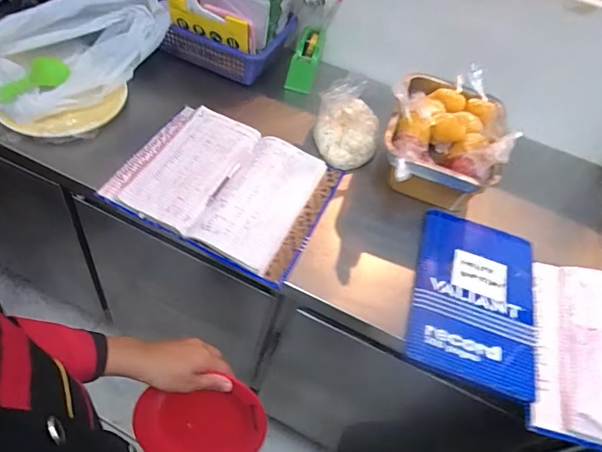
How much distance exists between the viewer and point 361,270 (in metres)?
0.719

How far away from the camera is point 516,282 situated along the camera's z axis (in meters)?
0.748

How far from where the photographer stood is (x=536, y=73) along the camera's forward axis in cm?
94.0

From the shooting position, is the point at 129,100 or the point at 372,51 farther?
the point at 372,51

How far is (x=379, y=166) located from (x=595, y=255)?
0.405m

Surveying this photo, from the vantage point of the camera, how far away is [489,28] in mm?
925

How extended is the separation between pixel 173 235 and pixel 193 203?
63 millimetres

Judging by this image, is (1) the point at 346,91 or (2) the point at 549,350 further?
(1) the point at 346,91

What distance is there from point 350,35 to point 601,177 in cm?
60.6

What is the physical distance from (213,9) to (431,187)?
0.538m

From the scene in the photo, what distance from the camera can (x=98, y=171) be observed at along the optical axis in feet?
2.423

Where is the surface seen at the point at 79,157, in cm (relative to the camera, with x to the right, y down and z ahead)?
(-40.0, -12.5, 75.2)

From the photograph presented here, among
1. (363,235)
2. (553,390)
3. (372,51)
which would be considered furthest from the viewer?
(372,51)

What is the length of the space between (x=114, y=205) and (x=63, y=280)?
757 millimetres

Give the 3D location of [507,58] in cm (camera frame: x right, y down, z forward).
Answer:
(41.2, -33.7, 94.8)

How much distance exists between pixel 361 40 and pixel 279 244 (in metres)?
0.569

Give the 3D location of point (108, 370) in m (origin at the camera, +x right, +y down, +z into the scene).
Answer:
(-0.215, 0.161, 0.465)

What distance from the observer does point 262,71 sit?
0.932 meters

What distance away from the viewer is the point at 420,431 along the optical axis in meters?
1.005

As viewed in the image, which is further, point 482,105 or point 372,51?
point 372,51

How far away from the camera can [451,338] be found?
66.1 centimetres

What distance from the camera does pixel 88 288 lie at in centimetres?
131.4

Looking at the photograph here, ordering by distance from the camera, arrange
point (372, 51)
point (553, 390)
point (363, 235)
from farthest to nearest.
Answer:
point (372, 51) > point (363, 235) > point (553, 390)
